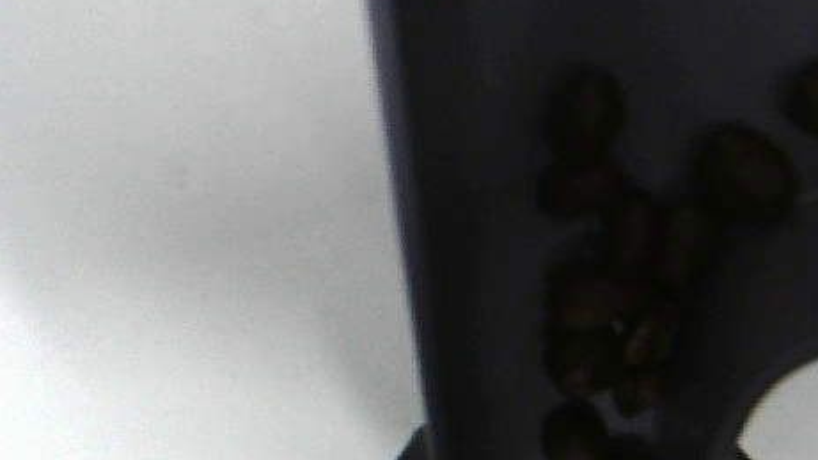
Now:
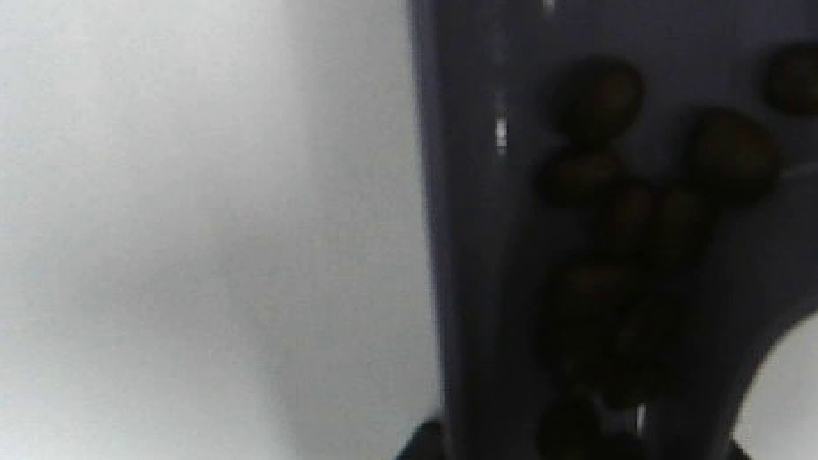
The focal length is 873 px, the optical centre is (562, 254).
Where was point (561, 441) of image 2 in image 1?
moved
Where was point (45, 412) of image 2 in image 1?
out of view
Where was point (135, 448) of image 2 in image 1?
out of view
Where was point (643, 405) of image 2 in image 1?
moved
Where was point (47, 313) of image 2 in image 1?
out of view
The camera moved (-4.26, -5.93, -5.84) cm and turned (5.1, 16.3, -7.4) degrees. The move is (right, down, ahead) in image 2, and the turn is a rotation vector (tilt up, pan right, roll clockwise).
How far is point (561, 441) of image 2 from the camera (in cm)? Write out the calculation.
Match in image 1: it moved, so can't triangulate
Estimated depth ~ 10.9 cm
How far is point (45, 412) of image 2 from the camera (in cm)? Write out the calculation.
Match in image 1: out of view, so can't triangulate
Estimated depth ~ 11.3 cm
